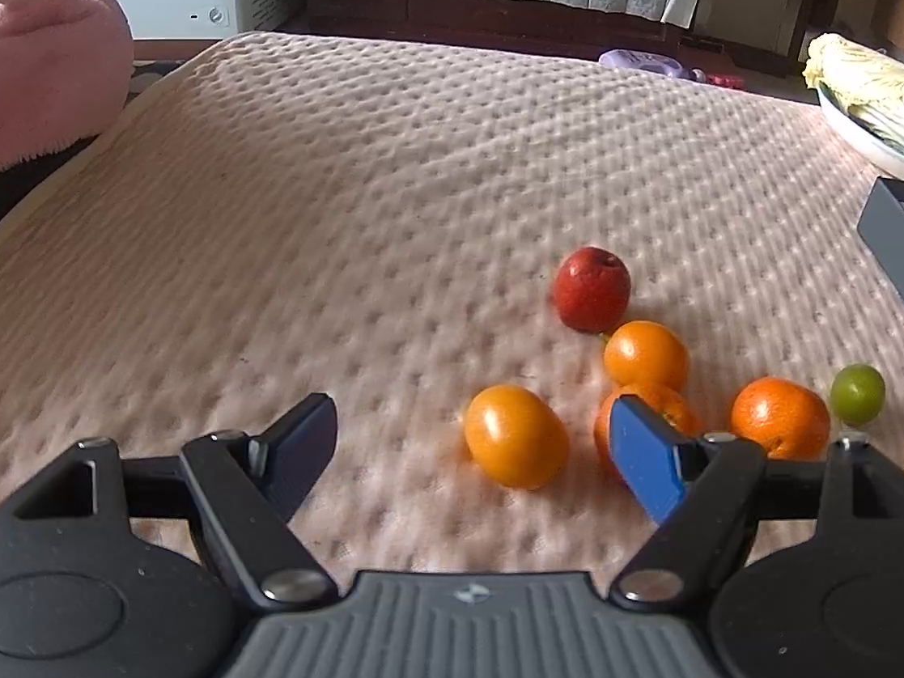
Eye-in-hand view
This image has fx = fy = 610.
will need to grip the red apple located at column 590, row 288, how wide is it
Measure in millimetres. 33 millimetres
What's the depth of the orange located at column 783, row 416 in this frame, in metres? 0.190 metres
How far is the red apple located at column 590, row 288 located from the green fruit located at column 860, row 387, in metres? 0.127 metres
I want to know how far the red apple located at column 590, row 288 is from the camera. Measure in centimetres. 24.7 centimetres
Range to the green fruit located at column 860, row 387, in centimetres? 21.4 centimetres
